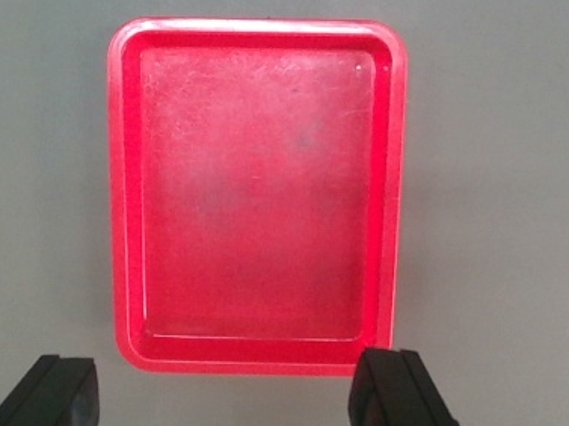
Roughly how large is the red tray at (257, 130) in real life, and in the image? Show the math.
Real size ≈ 33.0 cm
Edge pixels: (251, 372), (258, 20)
Size in pixels = sqrt((258 - 251)^2 + (372 - 20)^2) = 352 px
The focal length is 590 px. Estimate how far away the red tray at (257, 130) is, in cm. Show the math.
Distance from the camera = focal length * real size / size in pixels = 590 * 33.0 / 352 = 55.3 cm
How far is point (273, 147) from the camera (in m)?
0.555
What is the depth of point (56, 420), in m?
0.167
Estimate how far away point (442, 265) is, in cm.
57.1
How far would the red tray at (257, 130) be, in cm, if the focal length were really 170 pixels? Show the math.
Distance from the camera = focal length * real size / size in pixels = 170 * 33.0 / 352 = 15.9 cm
